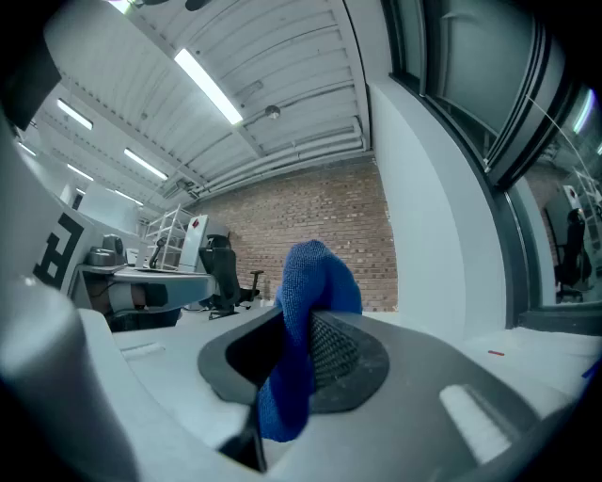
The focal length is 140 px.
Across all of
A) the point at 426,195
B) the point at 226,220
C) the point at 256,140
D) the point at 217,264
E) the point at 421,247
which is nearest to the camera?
the point at 426,195

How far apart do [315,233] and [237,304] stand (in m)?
1.250

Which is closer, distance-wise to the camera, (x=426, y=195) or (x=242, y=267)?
(x=426, y=195)

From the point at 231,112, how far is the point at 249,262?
79.15 inches

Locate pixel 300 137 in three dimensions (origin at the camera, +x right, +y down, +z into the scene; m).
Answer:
(0.026, -1.559, 1.977)

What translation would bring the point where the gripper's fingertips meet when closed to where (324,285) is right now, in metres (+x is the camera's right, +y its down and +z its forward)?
(0.026, -0.016, -0.005)

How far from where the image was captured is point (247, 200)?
8.090 feet

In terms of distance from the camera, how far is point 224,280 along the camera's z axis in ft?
4.135

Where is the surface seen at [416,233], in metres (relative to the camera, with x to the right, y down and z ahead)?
(0.790, -0.017, 0.795)

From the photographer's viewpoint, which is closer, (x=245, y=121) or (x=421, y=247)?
(x=421, y=247)

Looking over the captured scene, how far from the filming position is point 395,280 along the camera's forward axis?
1264 mm

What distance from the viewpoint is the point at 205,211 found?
300.4cm

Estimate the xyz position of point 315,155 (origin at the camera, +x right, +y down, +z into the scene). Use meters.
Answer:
(0.251, -1.214, 1.956)

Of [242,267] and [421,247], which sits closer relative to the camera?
[421,247]

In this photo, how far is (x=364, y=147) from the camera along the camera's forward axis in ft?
5.510

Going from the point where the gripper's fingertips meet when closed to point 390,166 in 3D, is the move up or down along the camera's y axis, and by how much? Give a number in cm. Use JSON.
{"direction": "up", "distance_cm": 74.6}

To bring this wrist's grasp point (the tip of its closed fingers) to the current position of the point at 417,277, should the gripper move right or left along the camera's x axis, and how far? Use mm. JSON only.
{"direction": "right", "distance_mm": 812}

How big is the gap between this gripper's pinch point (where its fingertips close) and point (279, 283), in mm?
1737

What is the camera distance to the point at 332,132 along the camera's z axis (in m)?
1.838

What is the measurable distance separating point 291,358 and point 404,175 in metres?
1.236

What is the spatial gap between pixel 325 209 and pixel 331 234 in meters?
0.365

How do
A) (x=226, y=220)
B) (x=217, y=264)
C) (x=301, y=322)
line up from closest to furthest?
(x=301, y=322)
(x=217, y=264)
(x=226, y=220)

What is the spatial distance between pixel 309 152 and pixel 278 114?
2.318 ft

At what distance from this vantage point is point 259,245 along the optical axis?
205.1cm

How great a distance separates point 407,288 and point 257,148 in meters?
2.701

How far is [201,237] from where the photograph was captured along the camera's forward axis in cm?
181.0

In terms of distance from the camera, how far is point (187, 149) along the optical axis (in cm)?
205.3
